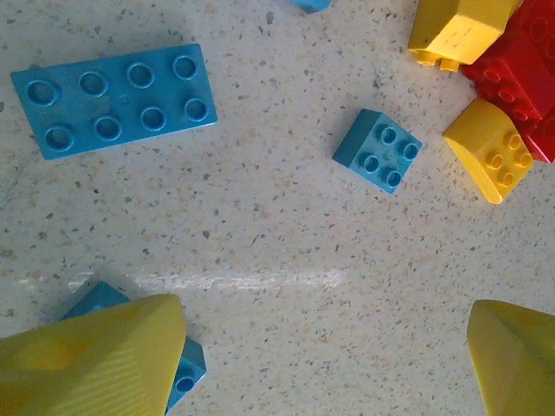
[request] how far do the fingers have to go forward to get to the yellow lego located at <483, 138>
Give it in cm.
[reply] 13.9
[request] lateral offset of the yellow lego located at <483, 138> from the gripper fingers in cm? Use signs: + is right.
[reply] 8.8
